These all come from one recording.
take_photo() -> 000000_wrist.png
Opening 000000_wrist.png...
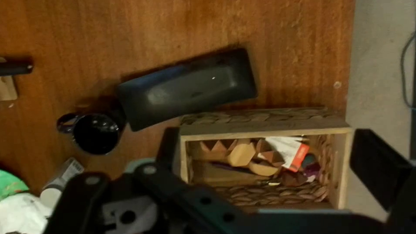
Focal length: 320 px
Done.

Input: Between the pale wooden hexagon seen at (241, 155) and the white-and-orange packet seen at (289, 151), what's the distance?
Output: 9.6cm
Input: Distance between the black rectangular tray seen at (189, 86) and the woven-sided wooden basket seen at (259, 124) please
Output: 14.9cm
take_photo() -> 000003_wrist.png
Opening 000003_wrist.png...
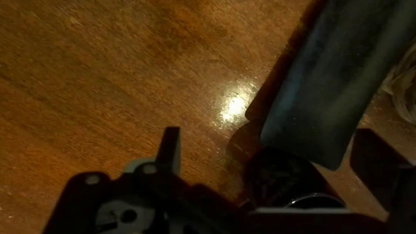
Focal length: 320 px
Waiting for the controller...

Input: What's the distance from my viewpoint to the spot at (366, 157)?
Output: 14.7cm
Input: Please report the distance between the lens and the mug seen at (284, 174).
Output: 31.2cm
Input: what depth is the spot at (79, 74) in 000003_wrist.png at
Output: 31.1cm
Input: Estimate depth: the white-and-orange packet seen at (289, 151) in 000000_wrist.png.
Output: 64.7cm
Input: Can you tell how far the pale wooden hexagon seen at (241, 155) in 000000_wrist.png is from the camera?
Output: 64.2cm
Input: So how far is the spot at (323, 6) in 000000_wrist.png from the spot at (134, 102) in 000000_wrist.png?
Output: 39.3cm
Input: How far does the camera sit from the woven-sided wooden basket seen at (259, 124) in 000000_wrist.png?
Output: 56.7cm
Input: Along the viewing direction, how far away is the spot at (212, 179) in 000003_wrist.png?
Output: 37.4cm
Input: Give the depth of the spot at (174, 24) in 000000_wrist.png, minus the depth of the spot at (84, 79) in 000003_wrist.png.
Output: 27.1cm
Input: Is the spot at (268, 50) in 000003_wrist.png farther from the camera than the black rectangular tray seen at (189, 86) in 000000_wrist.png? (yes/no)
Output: no
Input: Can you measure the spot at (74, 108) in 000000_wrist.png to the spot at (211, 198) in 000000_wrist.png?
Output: 60.5cm
